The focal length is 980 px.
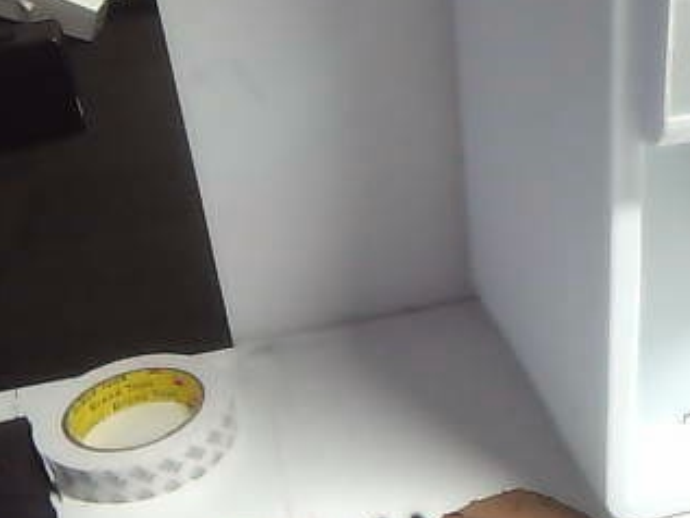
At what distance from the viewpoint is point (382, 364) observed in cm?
63.6

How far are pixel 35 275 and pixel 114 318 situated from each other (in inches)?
13.41

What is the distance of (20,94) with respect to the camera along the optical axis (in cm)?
331.8

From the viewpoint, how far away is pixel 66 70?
3.343 meters

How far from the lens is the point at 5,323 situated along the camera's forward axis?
2.259m

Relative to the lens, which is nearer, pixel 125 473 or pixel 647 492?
pixel 647 492

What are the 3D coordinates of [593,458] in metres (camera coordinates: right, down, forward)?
(0.123, 0.099, 0.481)

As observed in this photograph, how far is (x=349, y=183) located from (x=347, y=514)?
0.725 ft

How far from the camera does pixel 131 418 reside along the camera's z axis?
0.613 metres

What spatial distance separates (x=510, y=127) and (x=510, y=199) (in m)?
0.045

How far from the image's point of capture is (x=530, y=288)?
54.0 cm

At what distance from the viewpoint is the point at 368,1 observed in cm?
58.6

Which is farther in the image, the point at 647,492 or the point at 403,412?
the point at 403,412

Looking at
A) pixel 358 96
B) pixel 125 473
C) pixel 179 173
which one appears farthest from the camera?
pixel 179 173

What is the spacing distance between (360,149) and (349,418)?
17.1 cm

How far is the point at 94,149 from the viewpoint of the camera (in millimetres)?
3129

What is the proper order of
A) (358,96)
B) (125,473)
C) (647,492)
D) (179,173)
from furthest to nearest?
1. (179,173)
2. (358,96)
3. (125,473)
4. (647,492)

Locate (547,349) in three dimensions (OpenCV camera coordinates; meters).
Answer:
(0.110, 0.049, 0.528)

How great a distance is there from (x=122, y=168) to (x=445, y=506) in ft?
8.451

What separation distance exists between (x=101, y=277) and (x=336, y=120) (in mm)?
1867

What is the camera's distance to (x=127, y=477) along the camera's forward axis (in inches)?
21.67

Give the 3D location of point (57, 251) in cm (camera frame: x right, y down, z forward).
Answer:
(-72.6, -1.8, 255.0)
